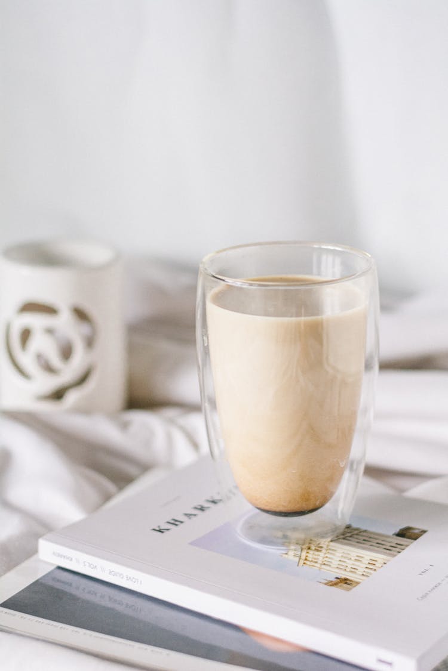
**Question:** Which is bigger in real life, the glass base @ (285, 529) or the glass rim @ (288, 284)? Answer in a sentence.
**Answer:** If the glass base @ (285, 529) and the glass rim @ (288, 284) were placed side by side, the bigger would be the glass rim.

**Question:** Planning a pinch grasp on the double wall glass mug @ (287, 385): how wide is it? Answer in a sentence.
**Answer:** The physical width of the double wall glass mug @ (287, 385) comes out to 3.2 inches.

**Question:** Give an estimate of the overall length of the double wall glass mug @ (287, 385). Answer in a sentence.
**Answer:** The actual length of the double wall glass mug @ (287, 385) is close to 5.6 inches.

